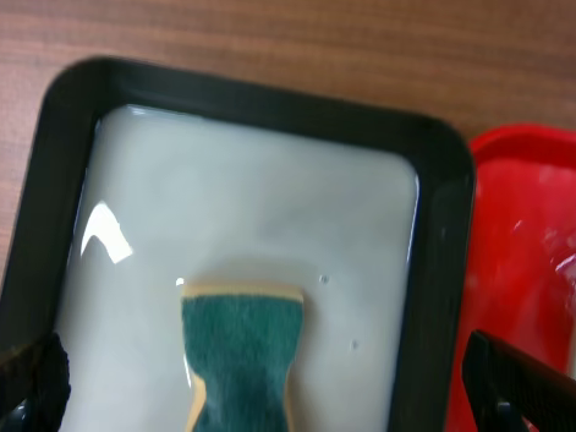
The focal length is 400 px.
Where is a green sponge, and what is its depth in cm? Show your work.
Location: (242, 317)
Endpoints: (186, 357), (294, 357)
Apparent span = 294 - 186 = 108 px
True span ≈ 4.8 cm
Depth = focal length * true span / apparent span = 400 * 4.8 / 108 = 17.8 cm
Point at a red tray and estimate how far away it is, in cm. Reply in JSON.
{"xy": [565, 192], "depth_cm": 21.4}
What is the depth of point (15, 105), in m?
0.207
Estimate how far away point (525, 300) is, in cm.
20.8
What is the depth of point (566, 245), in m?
0.211
